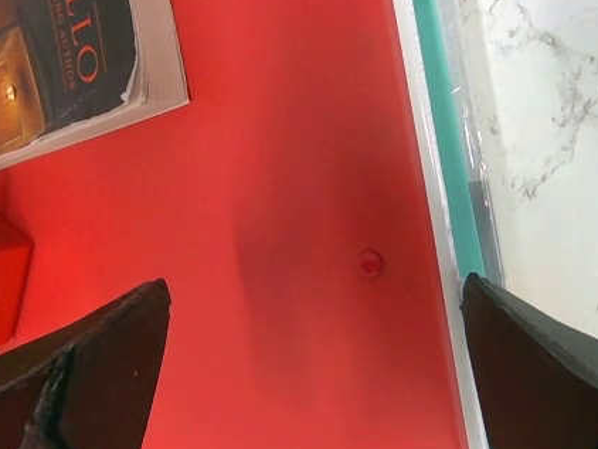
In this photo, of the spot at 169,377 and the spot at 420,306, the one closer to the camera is the spot at 420,306.
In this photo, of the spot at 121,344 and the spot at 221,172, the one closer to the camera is the spot at 121,344.
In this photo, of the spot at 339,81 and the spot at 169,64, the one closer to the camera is the spot at 339,81.
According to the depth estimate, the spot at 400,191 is 15 cm from the camera.
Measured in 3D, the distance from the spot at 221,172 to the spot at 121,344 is 9 cm.
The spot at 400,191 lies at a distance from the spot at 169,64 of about 9 cm.
